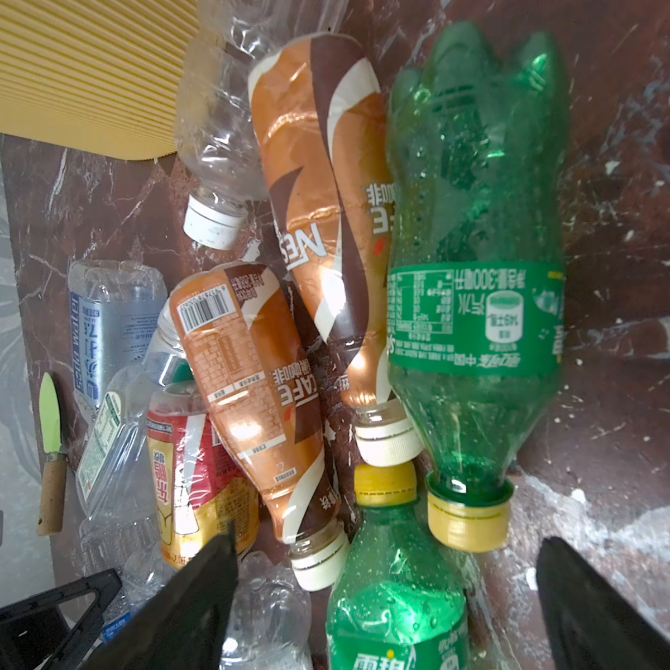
Input: What planar nudge makes the fingers point straight at the green bottle at pixel (x=479, y=113)? In millimeters, please. Digits only. Use signs: + is right and down.
Output: (31, -93)
